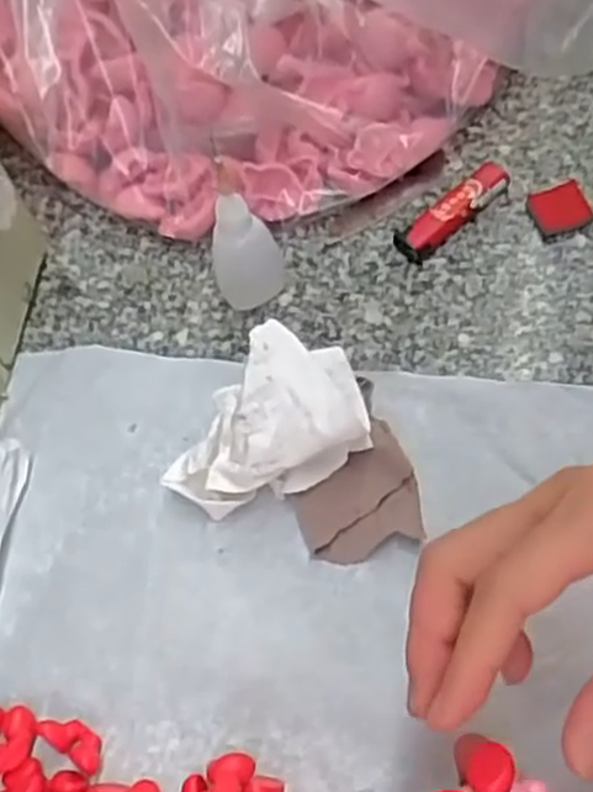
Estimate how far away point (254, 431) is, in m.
0.365
